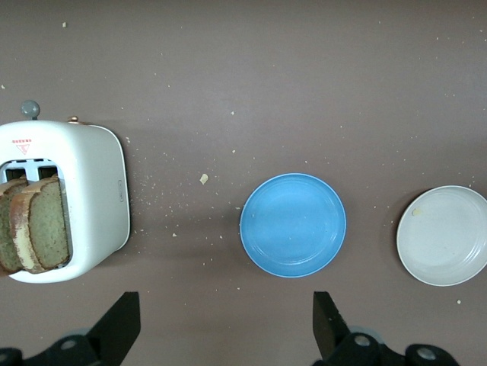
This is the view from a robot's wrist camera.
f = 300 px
Assuming x increases rightward, does the toaster have a smaller x-coordinate than the image's centre pixel?
Options: no | yes
Answer: yes
Suppose a toy car drives from the toaster straight to the photo's right side. Does it have to cross the middle of the photo?
Options: no | yes
Answer: yes
